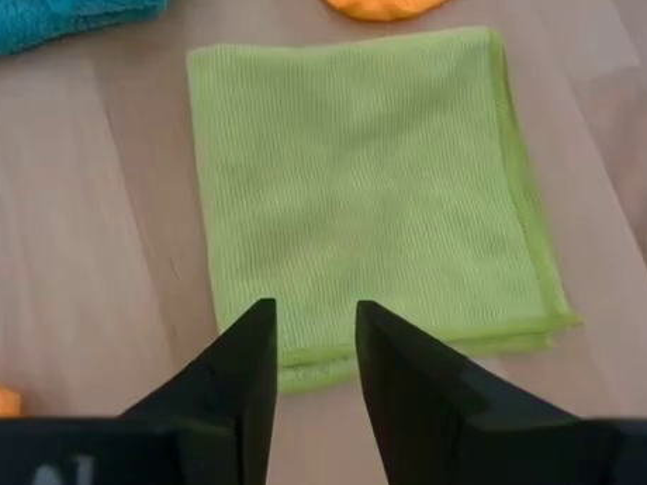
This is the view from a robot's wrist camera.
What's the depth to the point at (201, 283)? Roughly 19.9 centimetres.
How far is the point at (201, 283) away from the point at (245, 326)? Somewhere around 11.9 centimetres.
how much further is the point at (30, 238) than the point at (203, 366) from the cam 11.8 centimetres.
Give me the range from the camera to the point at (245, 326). Roughly 8.7 centimetres from the viewpoint.
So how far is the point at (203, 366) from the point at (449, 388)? About 3.6 centimetres, straight-line.
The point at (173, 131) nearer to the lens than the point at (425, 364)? No
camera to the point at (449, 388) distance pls Roughly 6.7 centimetres from the viewpoint.
